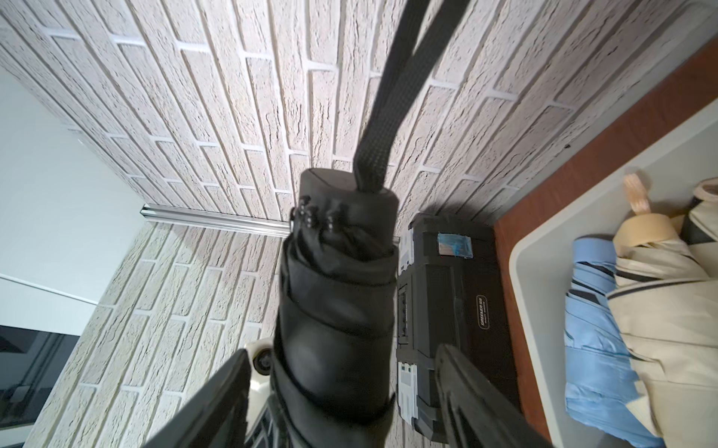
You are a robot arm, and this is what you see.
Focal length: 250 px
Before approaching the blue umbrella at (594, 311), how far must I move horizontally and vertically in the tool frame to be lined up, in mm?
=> Move 221 mm right and 81 mm down.
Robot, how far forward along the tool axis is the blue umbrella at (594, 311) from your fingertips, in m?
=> That'd be 0.107 m.
